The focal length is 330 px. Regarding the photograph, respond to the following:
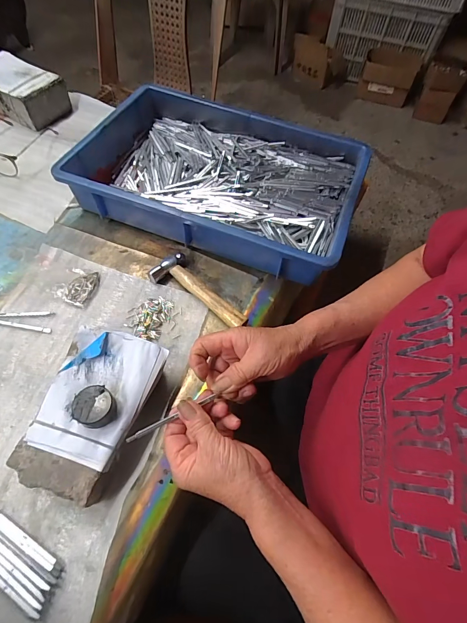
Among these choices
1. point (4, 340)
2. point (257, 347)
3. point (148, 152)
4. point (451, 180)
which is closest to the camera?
point (257, 347)

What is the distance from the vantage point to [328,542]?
10.54 inches

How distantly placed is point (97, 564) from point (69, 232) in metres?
0.43

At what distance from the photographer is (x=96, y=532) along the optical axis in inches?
12.44

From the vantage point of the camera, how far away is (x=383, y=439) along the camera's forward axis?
0.793 feet

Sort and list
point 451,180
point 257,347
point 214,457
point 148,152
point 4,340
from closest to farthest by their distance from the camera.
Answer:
point 214,457, point 257,347, point 4,340, point 148,152, point 451,180

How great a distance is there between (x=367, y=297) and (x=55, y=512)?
38.7cm

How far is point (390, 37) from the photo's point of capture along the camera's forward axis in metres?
1.44

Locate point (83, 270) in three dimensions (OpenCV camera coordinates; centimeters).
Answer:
(-21.1, -5.7, 46.7)

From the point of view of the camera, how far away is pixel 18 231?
1.680 ft

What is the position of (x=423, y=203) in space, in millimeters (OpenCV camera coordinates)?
(746, -422, 1307)

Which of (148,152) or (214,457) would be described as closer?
(214,457)

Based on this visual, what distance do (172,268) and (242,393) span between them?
0.758 feet

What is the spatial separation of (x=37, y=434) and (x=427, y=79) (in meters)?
1.82

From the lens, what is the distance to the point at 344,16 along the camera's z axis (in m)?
1.47

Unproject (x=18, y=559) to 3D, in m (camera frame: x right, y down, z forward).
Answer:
(-0.196, 0.225, 0.303)

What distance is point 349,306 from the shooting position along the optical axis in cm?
35.3

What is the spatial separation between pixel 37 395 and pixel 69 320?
101 mm

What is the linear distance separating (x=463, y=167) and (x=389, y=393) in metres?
1.54

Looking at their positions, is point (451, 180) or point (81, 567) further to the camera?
point (451, 180)

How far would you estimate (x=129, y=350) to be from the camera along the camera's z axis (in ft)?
1.25

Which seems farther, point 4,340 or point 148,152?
point 148,152

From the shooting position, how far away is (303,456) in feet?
1.22
